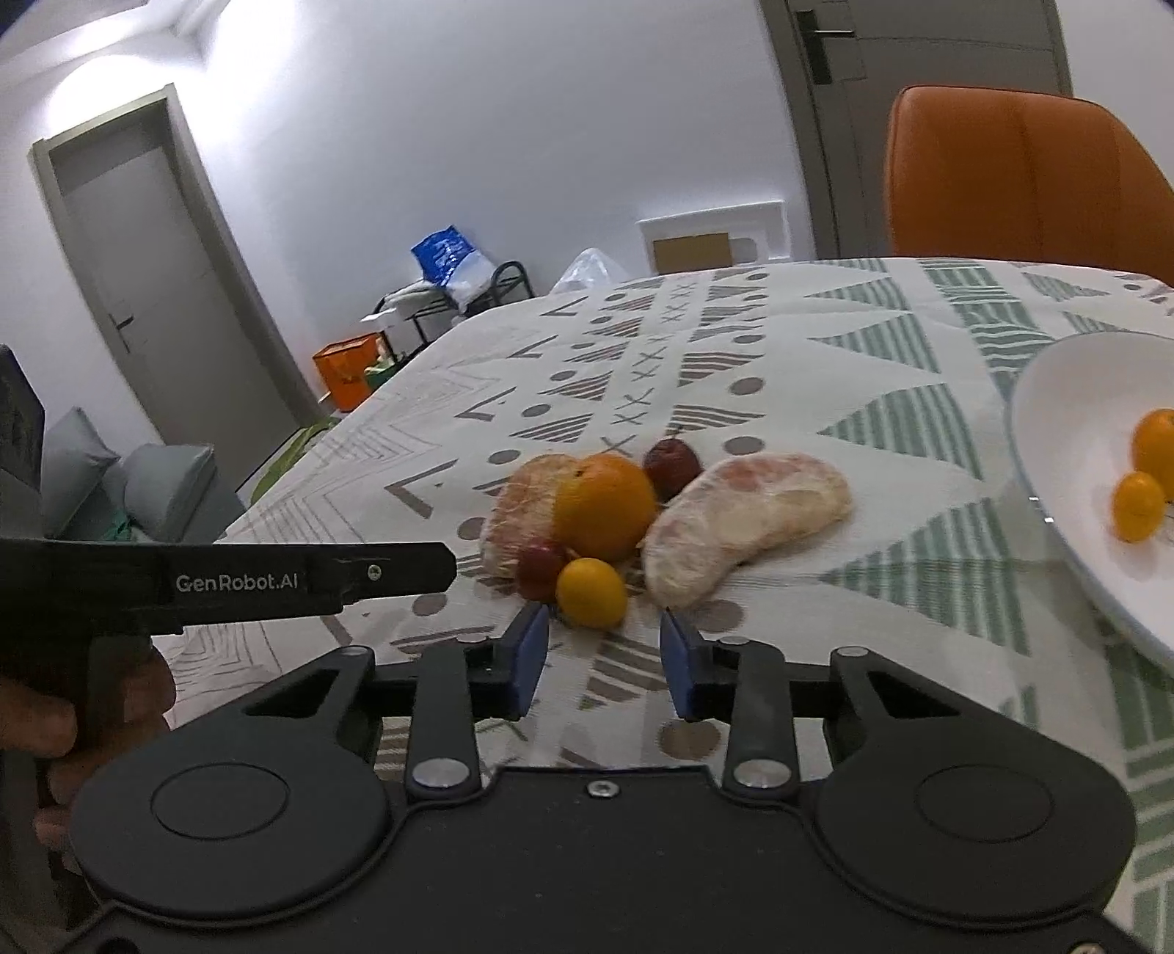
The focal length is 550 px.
Can you tell how far the small yellow-orange fruit is from the camera (centimeters)? No need to be exact.
Answer:
Approximately 19 centimetres.
Compute the depth of the plate in camera coordinates. (in centimeters) No need to be exact.
Answer:
Approximately 17 centimetres.
Tell me if the small yellow-orange fruit is wider than 6 centimetres. Answer yes or no.
Answer:
No.
